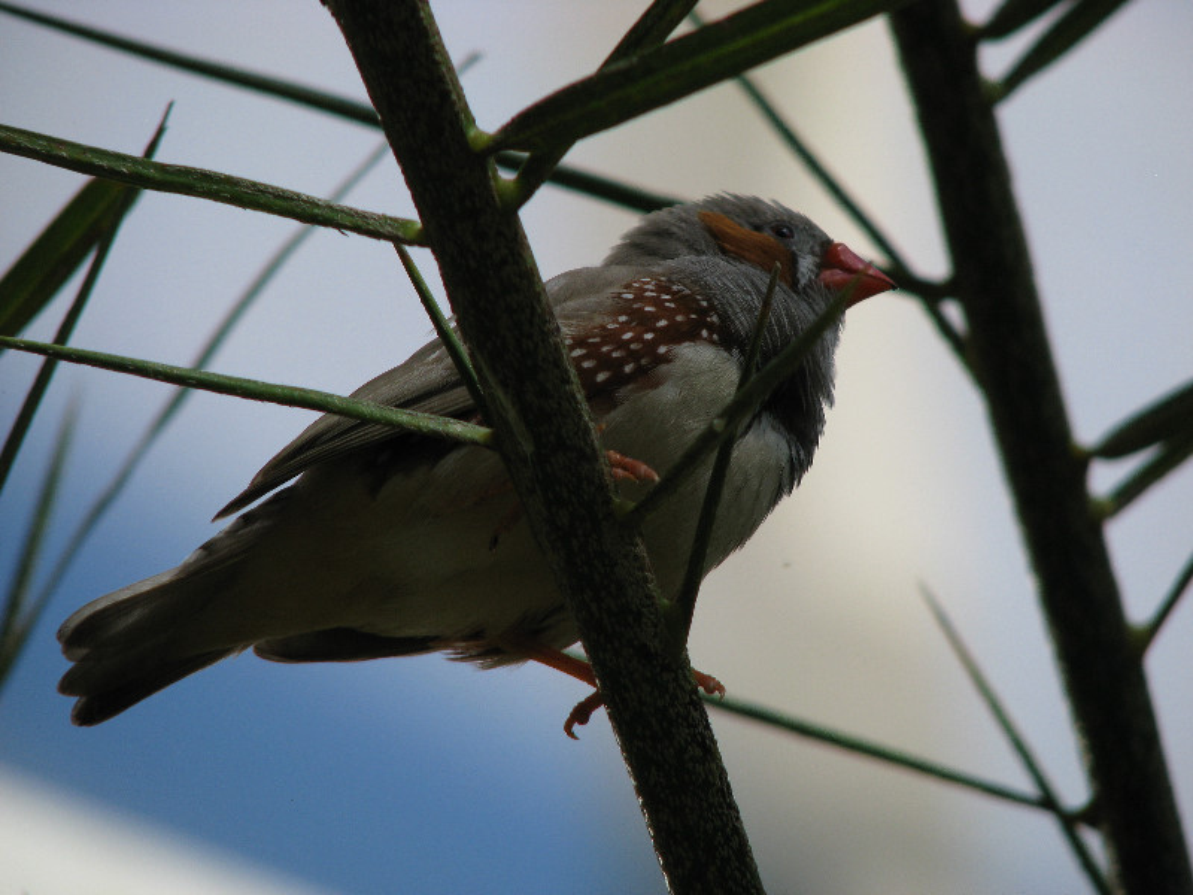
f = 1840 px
How broad is the bird at <458, 504>?
0.044 m

How long is the bird at <458, 504> in actual size?
0.103 m

